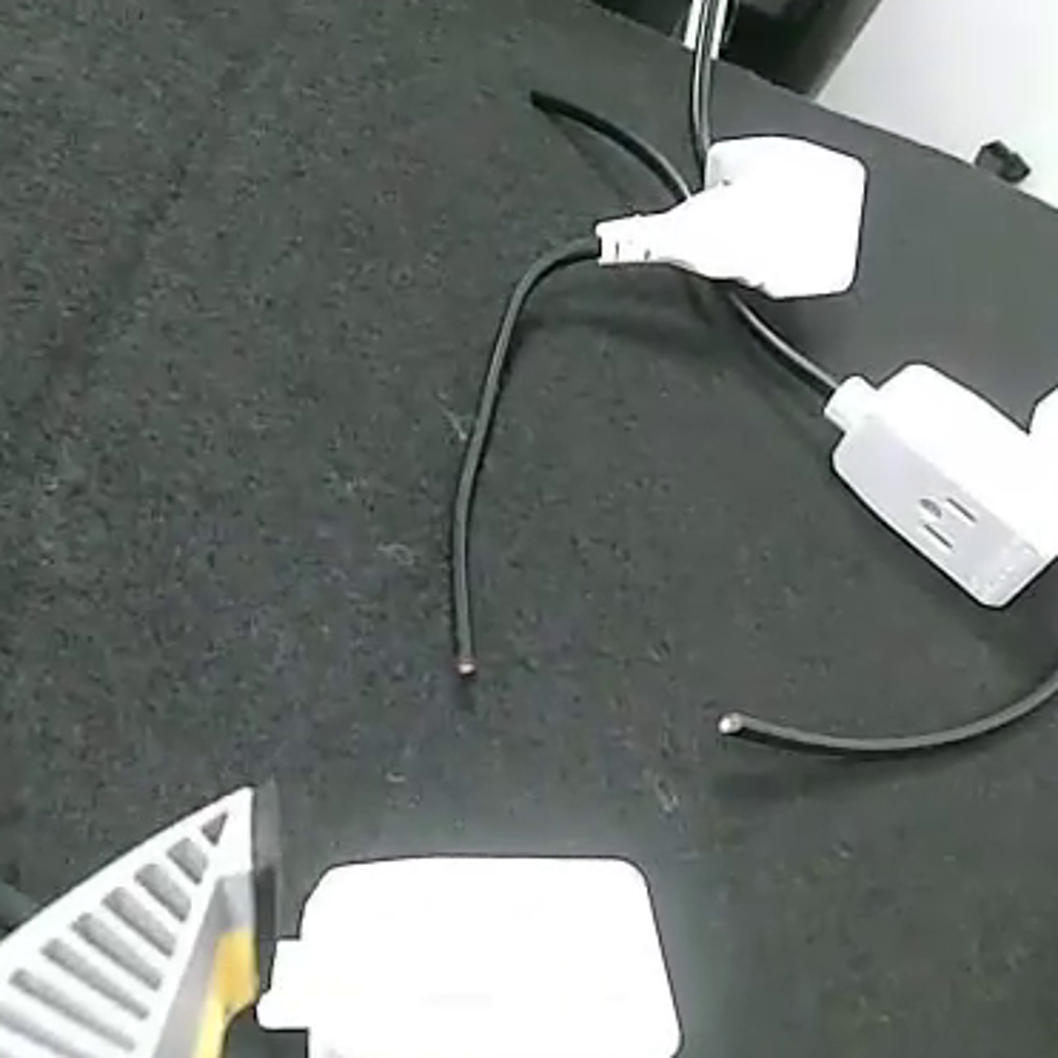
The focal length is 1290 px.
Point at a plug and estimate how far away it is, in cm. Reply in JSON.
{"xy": [933, 457], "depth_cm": 27.0}
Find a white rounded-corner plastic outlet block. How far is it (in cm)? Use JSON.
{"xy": [440, 976], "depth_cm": 18.0}
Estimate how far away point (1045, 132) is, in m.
1.39
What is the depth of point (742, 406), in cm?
29.6
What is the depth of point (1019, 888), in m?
0.24
